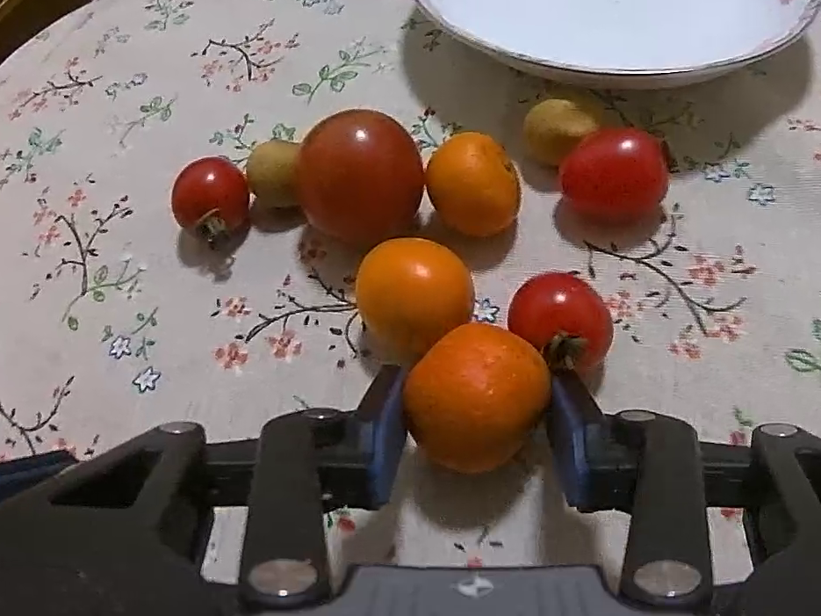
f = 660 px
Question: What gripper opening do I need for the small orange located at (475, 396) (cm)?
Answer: Something like 3.0cm.

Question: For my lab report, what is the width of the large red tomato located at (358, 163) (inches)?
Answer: Just about 1.5in.

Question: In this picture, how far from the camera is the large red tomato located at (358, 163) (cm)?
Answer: That's 18.8cm.

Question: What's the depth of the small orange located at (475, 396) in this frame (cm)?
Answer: About 12.3cm from the camera.

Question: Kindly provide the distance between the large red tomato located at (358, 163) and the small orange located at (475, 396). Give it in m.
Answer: It's about 0.089m.

